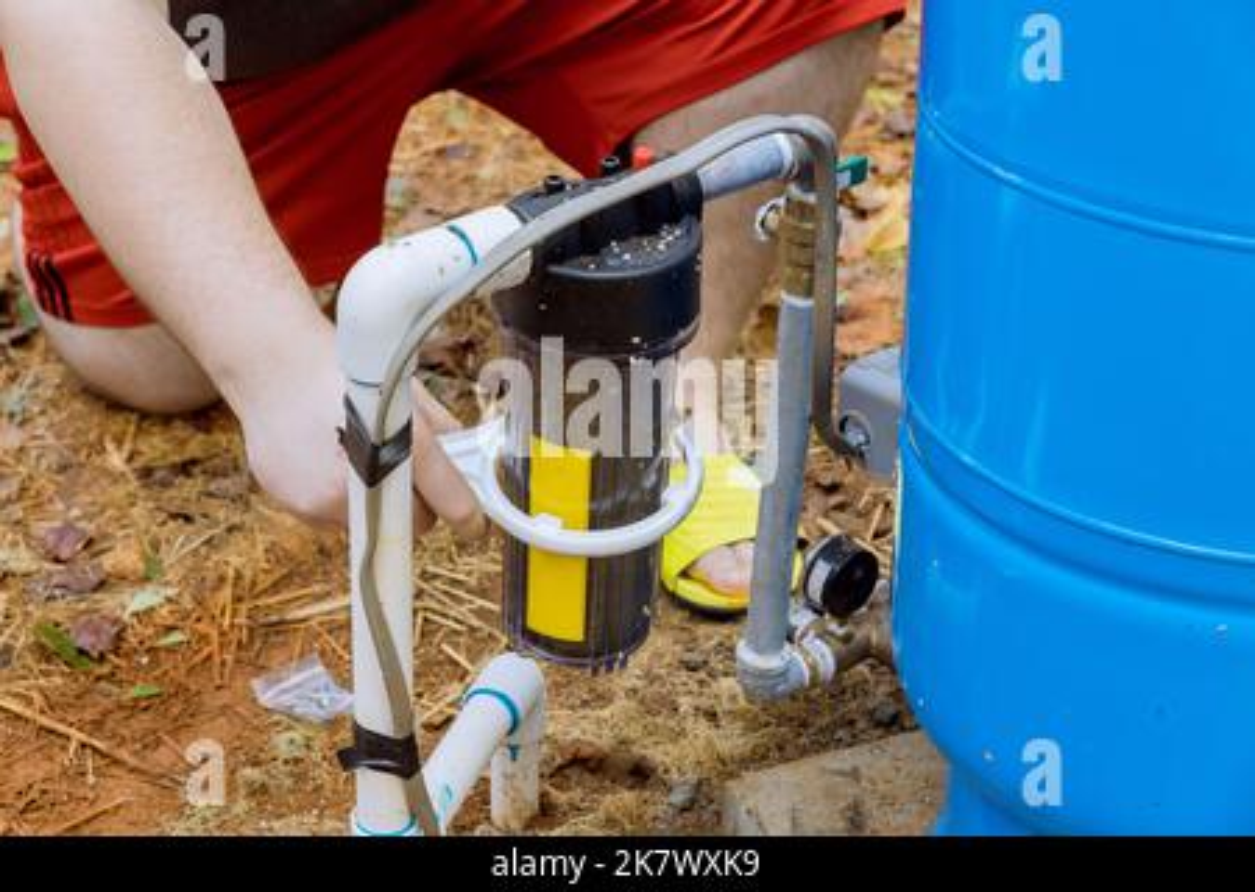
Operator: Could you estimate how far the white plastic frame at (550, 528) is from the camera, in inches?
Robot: 71.7 inches
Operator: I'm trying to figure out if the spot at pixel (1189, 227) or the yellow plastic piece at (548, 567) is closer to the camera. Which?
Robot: the spot at pixel (1189, 227)
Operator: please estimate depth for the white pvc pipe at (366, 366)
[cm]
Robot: 163.6 centimeters
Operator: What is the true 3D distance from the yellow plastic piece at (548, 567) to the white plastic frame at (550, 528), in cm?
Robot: 4.9 centimeters
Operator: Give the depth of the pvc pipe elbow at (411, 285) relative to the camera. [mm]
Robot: 1638 millimeters
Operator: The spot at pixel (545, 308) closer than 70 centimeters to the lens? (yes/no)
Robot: no
